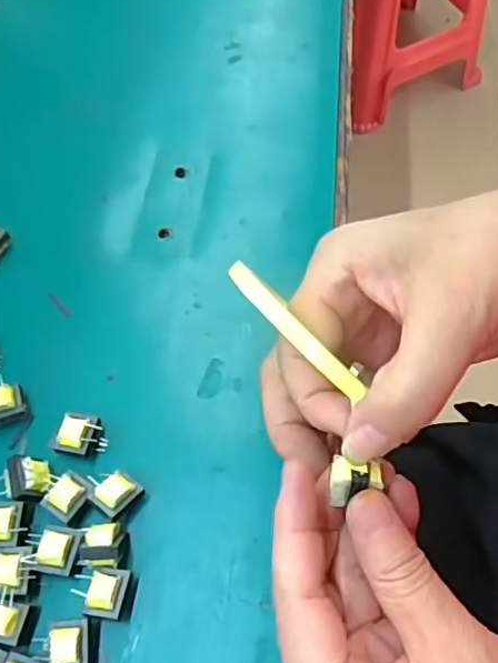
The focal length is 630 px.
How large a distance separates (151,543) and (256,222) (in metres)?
0.178

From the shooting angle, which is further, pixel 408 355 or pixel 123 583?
pixel 123 583

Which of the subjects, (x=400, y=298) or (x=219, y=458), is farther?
(x=219, y=458)

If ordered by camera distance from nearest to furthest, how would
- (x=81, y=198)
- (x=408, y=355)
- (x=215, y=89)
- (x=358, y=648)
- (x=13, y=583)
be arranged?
(x=408, y=355) → (x=358, y=648) → (x=13, y=583) → (x=81, y=198) → (x=215, y=89)

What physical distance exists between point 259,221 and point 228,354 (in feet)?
0.274

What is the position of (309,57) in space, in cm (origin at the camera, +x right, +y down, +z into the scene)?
(3.9, -17.4, 41.4)

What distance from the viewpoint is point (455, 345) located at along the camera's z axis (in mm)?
187

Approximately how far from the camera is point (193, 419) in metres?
0.301

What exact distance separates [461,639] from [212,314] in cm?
19.6

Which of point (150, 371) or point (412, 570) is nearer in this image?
point (412, 570)

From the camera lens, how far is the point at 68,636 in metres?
0.243

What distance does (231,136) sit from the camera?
15.16 inches

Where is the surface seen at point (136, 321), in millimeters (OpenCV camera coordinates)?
(-58, -5, 327)

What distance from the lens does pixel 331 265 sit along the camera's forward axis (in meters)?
0.218

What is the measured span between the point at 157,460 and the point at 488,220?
176 mm

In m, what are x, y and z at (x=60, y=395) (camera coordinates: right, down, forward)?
(-0.091, 0.032, 0.308)

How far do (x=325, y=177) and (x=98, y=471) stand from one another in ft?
0.680

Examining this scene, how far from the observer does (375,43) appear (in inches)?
49.24

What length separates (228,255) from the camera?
343 mm

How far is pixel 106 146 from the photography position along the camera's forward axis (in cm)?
38.9

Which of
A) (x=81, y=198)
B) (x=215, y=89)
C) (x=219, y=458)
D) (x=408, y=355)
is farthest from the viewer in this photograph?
(x=215, y=89)

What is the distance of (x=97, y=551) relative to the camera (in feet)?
0.839

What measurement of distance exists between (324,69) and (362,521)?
0.312 meters
